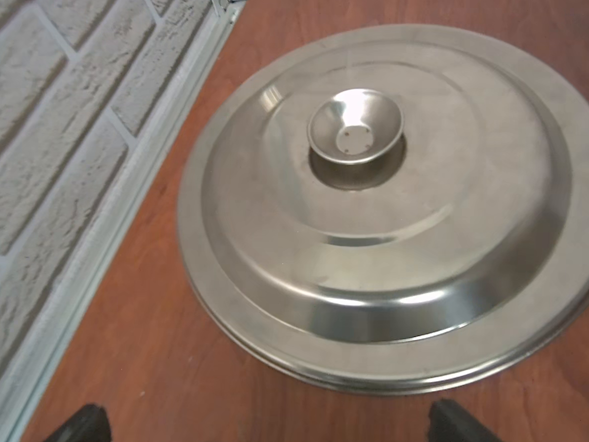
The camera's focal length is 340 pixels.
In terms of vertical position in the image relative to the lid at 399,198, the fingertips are further down.
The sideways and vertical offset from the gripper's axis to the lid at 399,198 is 6.8 centimeters right and 1.6 centimeters up.
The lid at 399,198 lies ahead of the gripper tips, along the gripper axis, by 10.1 centimeters.
